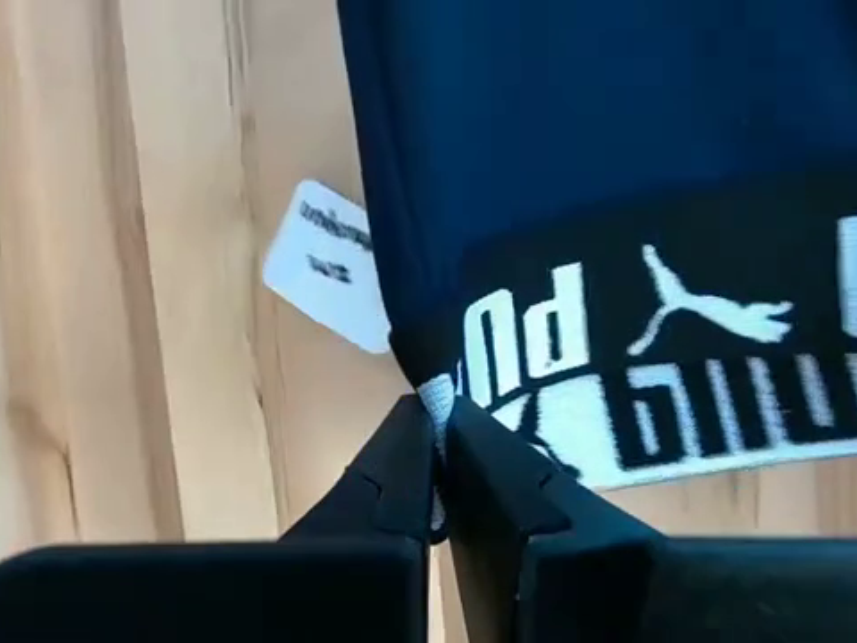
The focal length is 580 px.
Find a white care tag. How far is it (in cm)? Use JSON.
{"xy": [318, 270], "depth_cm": 17.5}
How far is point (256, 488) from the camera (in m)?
0.189
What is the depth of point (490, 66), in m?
0.152
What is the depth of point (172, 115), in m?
0.184
